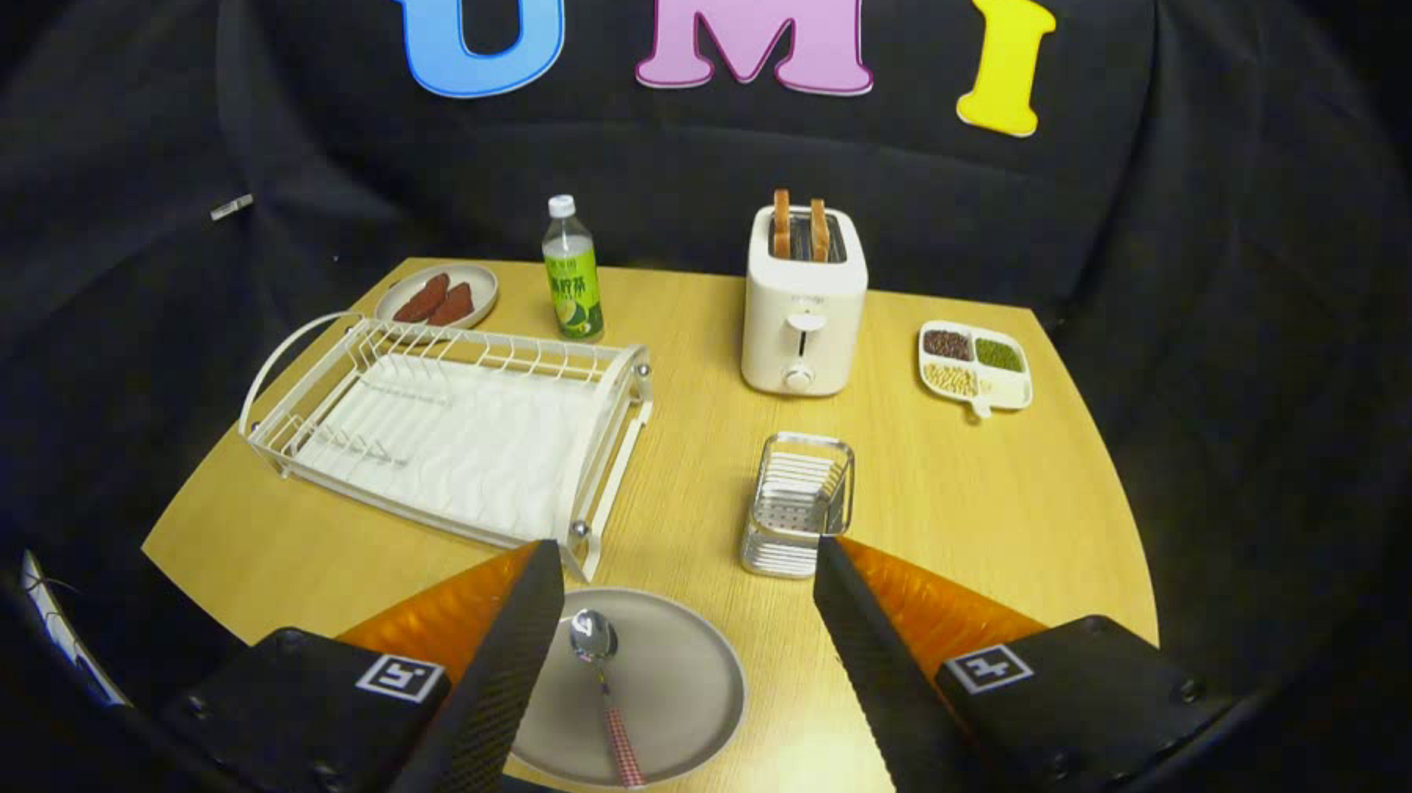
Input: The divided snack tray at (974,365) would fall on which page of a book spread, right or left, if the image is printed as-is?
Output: right
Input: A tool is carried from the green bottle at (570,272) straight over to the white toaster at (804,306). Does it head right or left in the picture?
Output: right
